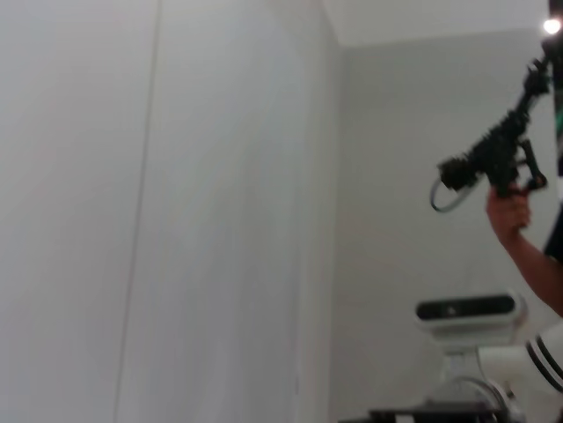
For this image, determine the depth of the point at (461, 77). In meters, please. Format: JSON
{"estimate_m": 1.725}
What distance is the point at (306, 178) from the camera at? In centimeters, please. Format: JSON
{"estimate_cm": 145.5}
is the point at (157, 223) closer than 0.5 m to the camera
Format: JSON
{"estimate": false}
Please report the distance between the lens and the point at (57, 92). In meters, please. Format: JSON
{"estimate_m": 0.553}
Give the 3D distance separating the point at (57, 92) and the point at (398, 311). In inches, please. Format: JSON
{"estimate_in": 50.5}
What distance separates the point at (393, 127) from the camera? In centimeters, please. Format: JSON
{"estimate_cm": 175.1}
